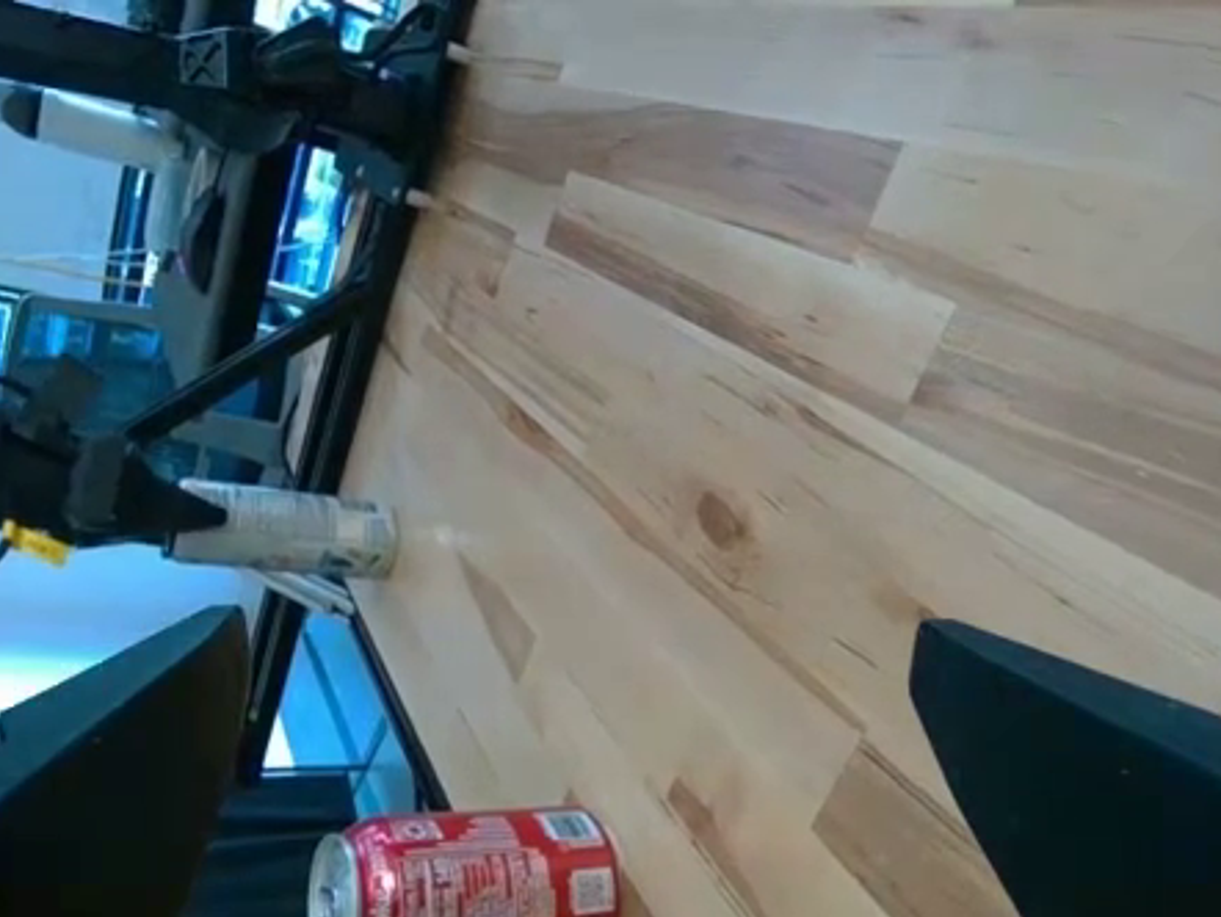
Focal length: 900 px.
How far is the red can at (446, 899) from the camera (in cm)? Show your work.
Real size: about 12.9 cm
Edge pixels: (312, 905), (618, 892)
Apparent size = sqrt((618 - 312)^2 + (905 - 892)^2) = 306 px
Depth = focal length * real size / apparent size = 900 * 12.9 / 306 = 37.9 cm
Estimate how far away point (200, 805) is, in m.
0.092
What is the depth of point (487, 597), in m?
0.534
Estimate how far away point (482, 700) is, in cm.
52.2
